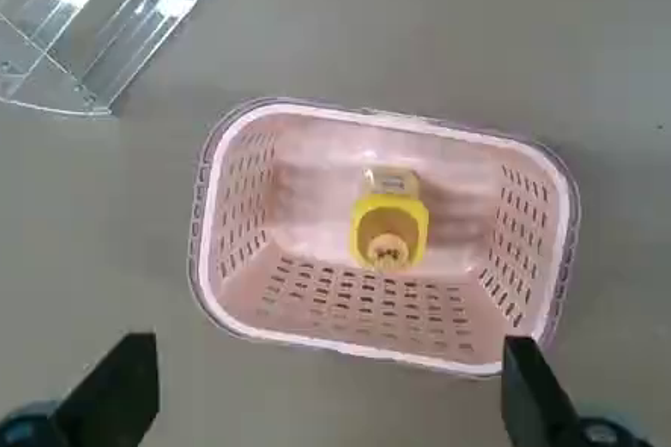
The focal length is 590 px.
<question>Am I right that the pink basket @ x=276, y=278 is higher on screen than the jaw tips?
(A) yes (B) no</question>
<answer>(A) yes</answer>
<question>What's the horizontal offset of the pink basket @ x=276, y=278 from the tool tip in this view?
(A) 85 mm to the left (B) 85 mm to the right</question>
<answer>(A) 85 mm to the left</answer>
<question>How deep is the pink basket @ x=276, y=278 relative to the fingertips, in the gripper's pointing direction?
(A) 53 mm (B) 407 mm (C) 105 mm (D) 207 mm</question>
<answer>(B) 407 mm</answer>
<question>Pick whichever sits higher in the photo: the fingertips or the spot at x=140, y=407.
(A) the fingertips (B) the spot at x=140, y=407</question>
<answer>(A) the fingertips</answer>
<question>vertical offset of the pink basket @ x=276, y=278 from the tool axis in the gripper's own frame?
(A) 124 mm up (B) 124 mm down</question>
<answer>(B) 124 mm down</answer>
